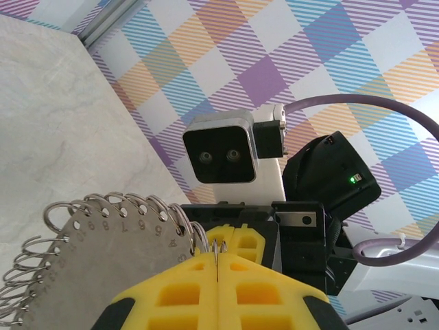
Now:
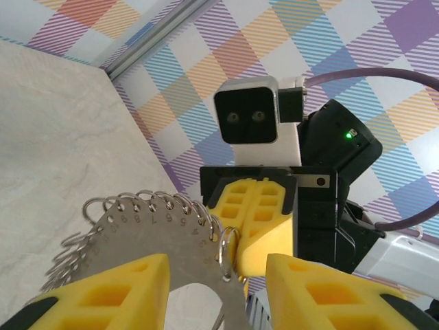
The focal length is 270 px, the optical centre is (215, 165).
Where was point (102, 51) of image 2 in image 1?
[72, 13]
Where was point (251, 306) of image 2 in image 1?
hidden
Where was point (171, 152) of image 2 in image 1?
[157, 125]
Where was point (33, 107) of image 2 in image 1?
out of view
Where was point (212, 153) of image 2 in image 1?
hidden
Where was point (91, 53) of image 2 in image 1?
[60, 16]
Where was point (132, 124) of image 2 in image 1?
[112, 96]
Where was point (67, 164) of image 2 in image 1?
[39, 143]
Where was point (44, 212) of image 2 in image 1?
[15, 197]
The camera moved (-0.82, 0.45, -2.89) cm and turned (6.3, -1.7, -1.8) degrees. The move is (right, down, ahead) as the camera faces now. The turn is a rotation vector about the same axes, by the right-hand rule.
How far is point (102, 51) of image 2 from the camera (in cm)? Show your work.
In image 1: (72, 13)
Lens distortion: small
Without the rotation = (72, 13) rotated by (-6.3, 1.7, 1.8) degrees = (93, 48)
Shift in x = 93 - 102 = -9 px, too small to triangulate
Depth by eye ~ 65.5 cm
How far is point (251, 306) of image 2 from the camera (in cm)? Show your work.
In image 1: hidden, so can't triangulate
Depth by eye ~ 69.3 cm
